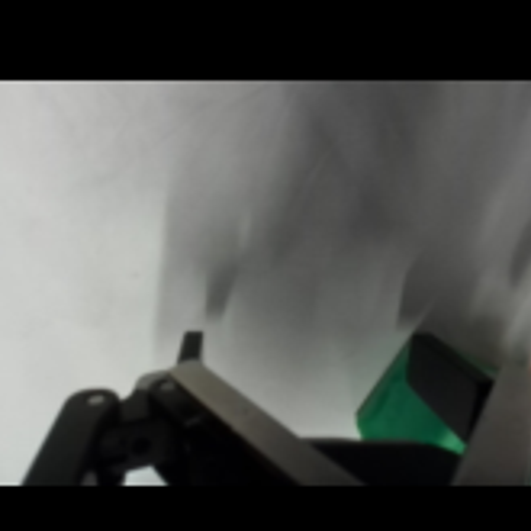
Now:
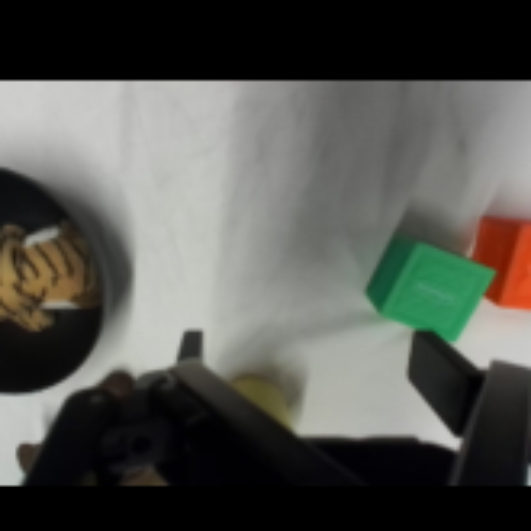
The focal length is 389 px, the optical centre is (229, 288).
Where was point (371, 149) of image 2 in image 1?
[386, 195]
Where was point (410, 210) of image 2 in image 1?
[442, 302]
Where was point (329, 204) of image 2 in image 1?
[307, 282]
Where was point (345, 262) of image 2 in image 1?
[328, 374]
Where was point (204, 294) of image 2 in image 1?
hidden
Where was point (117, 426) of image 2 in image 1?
on the gripper
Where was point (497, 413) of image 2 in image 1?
on the gripper
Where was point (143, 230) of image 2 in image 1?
out of view
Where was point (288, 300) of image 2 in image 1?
hidden
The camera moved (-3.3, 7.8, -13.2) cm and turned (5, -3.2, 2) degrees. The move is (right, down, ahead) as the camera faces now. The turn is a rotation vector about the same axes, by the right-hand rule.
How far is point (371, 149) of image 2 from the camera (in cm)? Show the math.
Same point in image 1: (386, 195)
Lens distortion: small
Corrected for the turn = (386, 195) rotated by (-5, 3.2, -2) degrees = (406, 223)
Shift in y = 223 - 149 = 74 px
Pixels from centre = 223 - 288 = -65 px
Depth = (focal length · move down - pixels from centre · move ahead) / shift = (389 · 7.8 - (-65) · (-13.2)) / 74 = (3034.2 - 858) / 74 = 2176.2 / 74 = 29.4 cm
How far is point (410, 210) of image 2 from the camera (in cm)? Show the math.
Same point in image 1: (442, 302)
Lens distortion: small
Corrected for the turn = (442, 302) rotated by (-5, 3.2, -2) degrees = (474, 329)
Shift in y = 329 - 210 = 119 px
Pixels from centre = 329 - 288 = 41 px
Depth = (focal length · move down - pixels from centre · move ahead) / shift = (389 · 7.8 - 41 · (-13.2)) / 119 = (3034.2 - (-541.2)) / 119 = 3575.4 / 119 = 30.0 cm
